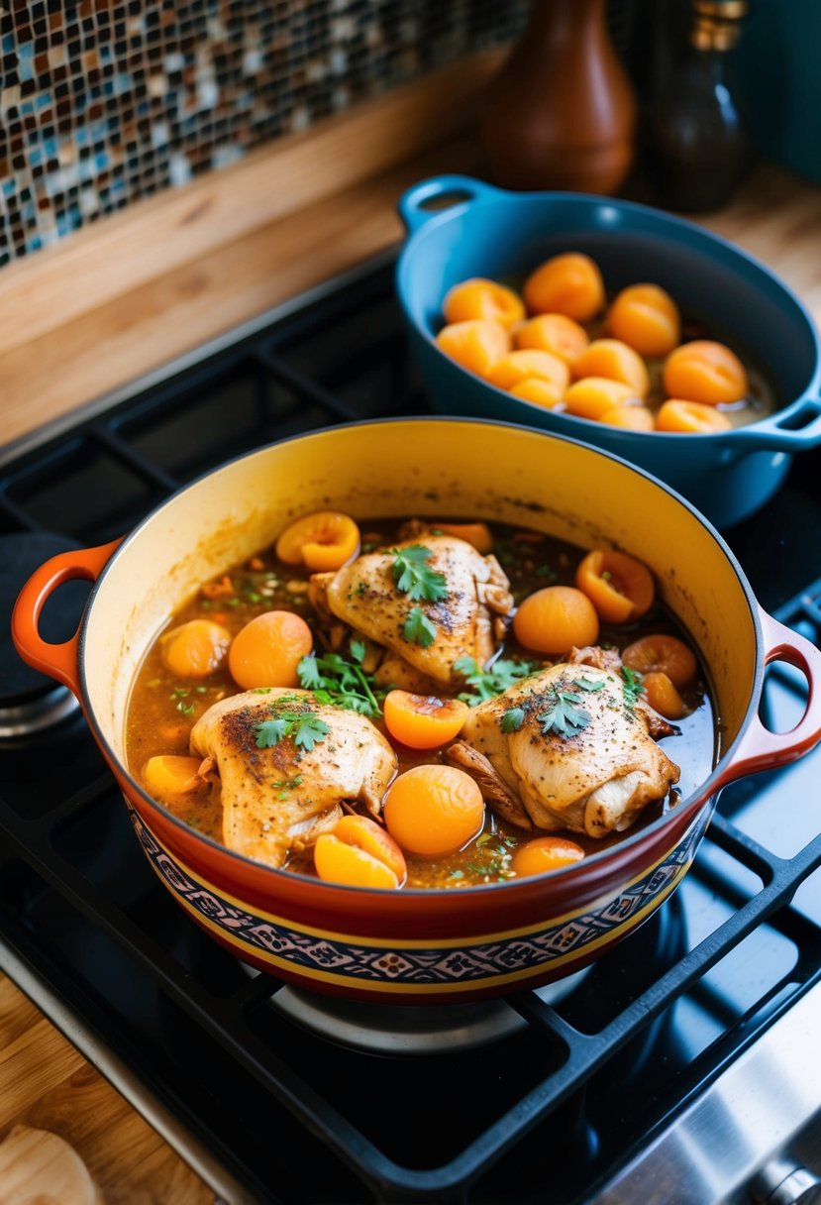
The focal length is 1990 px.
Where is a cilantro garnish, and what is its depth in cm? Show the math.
Location: (340, 680)
Endpoints: (302, 657), (380, 710)
Size in the image = sqrt((380 - 302)^2 + (710 - 657)^2) = 94 px
True size: about 4.4 cm
Depth = focal length * true size / size in the image = 1990 * 4.4 / 94 = 93.1 cm
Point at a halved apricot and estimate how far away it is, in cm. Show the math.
Location: (434, 809)
Endpoints: (384, 815), (484, 804)
Size in the image = sqrt((484 - 384)^2 + (815 - 804)^2) = 101 px
True size: about 4.3 cm
Depth = focal length * true size / size in the image = 1990 * 4.3 / 101 = 84.7 cm
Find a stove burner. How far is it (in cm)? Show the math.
Location: (409, 1021)
Endpoints: (282, 1014), (578, 985)
Size in the image = sqrt((578 - 282)^2 + (1014 - 985)^2) = 297 px
True size: about 12.8 cm
Depth = focal length * true size / size in the image = 1990 * 12.8 / 297 = 85.8 cm
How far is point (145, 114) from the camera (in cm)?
111.6
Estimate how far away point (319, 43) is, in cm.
118.6
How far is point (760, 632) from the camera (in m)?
0.84
